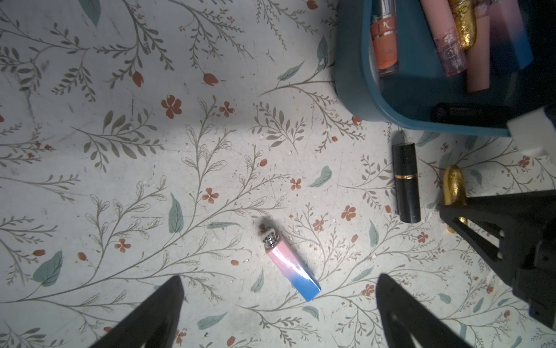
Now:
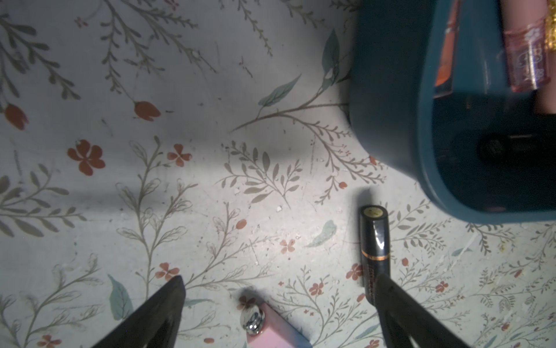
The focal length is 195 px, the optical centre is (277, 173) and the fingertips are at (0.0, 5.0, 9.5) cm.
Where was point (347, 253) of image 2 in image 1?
[340, 195]
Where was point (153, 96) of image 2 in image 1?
[215, 70]
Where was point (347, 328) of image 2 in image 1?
[345, 268]
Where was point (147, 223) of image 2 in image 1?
[201, 155]
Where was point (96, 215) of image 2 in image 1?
[171, 146]
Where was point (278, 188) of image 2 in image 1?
[289, 137]
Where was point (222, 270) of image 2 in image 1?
[248, 198]
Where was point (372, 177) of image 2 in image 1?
[355, 134]
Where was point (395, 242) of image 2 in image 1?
[378, 190]
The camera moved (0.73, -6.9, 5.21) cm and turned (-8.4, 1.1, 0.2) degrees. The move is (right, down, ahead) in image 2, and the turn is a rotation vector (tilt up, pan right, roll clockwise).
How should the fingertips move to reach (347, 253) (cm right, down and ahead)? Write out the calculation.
In image 1: (340, 195)
Lens distortion: small
With the camera's turn undone = (340, 195) rotated by (8.4, -1.1, -0.2) degrees = (336, 166)
Disparity in y = 166 - 253 = -87 px
Pixels from centre = 166 - 173 = -7 px
Depth = (focal length * move down - pixels from centre * move ahead) / disparity = (195 * (-6.9) - (-7) * 5.21) / (-87) = (-1345.5 - (-36.47)) / (-87) = -1309.03 / (-87) = 15.0 cm
Right of the camera ~ 5.4 cm
Down from the camera ~ 5.8 cm
From the fingertips = (right, down, depth) - fingertips = (5.4, 5.8, 15.0) - (0.0, 5.0, 9.5) = (5.4, 0.8, 5.5) cm
Would closing now pinch that exact spot? no
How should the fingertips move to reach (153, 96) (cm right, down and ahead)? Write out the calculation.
In image 1: (215, 70)
Lens distortion: small, but non-square pixels can throw off triangulation
Estimated depth ~ 10.1 cm
Right of the camera ~ -6.5 cm
Down from the camera ~ -3.8 cm
From the fingertips = (right, down, depth) - fingertips = (-6.5, -3.8, 10.1) - (0.0, 5.0, 9.5) = (-6.5, -8.8, 0.6) cm
Would closing now pinch that exact spot? no
